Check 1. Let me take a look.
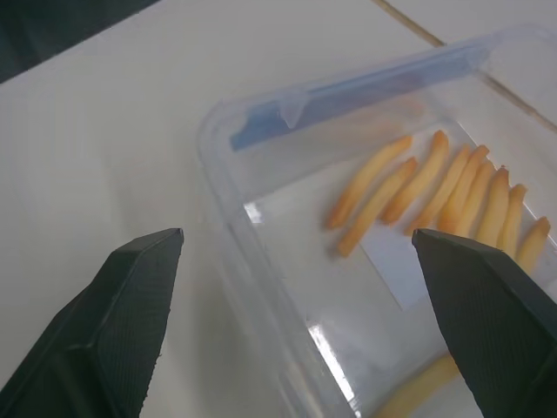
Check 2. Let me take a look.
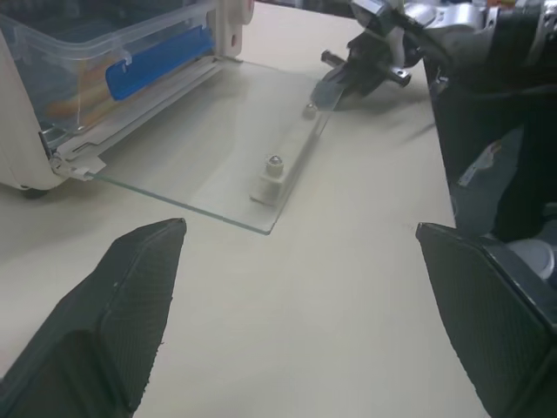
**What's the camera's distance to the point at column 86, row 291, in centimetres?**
Depth: 6 cm.

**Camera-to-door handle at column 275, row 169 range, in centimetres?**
It's roughly 26 cm from the lens.

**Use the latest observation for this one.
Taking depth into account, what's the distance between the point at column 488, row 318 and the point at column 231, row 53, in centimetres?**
Estimated: 39 cm.

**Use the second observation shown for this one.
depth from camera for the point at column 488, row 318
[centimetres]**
Estimated at 7 cm.

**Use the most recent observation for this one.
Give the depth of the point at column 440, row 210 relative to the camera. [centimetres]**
That's 27 cm.

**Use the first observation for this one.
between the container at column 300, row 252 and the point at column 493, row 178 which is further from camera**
Probably the point at column 493, row 178.

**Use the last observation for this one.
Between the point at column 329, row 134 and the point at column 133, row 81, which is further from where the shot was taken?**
That would be the point at column 329, row 134.

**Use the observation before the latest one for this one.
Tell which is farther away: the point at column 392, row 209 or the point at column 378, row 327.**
The farther one is the point at column 392, row 209.

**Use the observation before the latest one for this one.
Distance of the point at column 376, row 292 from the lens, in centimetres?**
The depth is 17 cm.

